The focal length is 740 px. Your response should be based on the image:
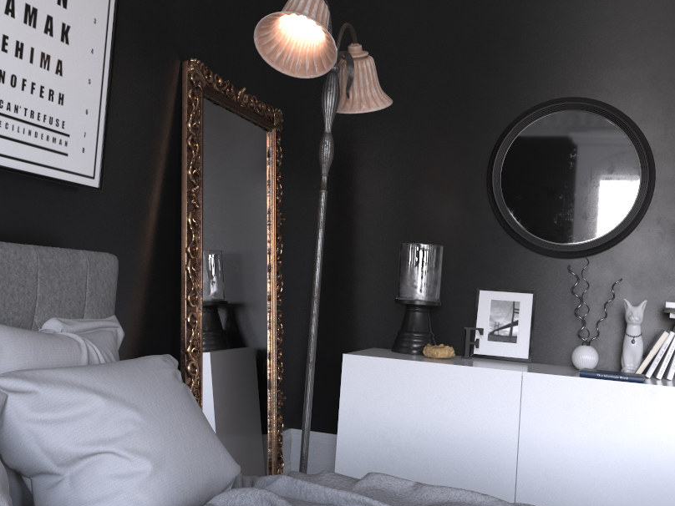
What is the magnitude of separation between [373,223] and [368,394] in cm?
118

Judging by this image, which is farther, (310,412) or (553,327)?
(553,327)

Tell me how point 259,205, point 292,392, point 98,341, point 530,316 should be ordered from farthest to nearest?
point 292,392 → point 530,316 → point 259,205 → point 98,341

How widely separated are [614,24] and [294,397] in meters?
2.92

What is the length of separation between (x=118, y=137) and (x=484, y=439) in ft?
7.22

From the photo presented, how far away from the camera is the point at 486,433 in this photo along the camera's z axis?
361 cm

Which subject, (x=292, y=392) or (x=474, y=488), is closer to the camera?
(x=474, y=488)

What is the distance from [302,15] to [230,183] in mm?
1175

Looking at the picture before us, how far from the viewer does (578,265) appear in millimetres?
4144

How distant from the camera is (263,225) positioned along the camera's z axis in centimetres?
395

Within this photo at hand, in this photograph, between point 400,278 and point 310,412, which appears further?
point 400,278

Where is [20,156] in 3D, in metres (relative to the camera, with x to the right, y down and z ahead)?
(-0.99, -0.30, 2.34)

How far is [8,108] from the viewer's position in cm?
229

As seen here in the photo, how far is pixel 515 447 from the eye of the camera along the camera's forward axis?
3.57 metres

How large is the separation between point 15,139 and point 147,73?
838mm

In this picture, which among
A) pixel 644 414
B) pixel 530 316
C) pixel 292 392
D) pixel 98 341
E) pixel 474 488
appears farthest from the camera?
pixel 292 392

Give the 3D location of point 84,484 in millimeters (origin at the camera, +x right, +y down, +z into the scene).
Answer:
(-589, 541, 1750)

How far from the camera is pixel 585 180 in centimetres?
413

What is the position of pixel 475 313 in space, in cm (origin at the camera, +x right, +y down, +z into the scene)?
(80, 35, 426)

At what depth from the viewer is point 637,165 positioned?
13.3ft

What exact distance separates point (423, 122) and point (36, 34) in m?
2.59

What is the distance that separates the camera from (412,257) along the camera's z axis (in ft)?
13.7

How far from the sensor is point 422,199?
447 cm
